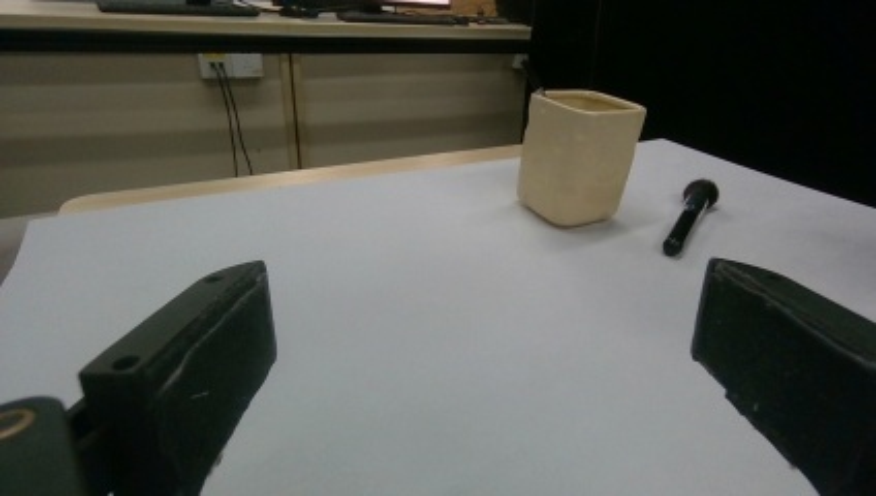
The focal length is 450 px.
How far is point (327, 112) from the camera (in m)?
1.543
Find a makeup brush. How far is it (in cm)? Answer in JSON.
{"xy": [689, 213], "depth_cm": 42.9}
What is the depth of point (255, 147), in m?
1.463
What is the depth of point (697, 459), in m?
0.213
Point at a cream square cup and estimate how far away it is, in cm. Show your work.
Position in the image: (577, 156)
Endpoints: (520, 148), (628, 168)
Size in pixels = sqrt((628 - 520)^2 + (168 - 148)^2) = 110 px
Real size ≈ 9.8 cm
Depth = focal length * real size / size in pixels = 450 * 9.8 / 110 = 40.1 cm
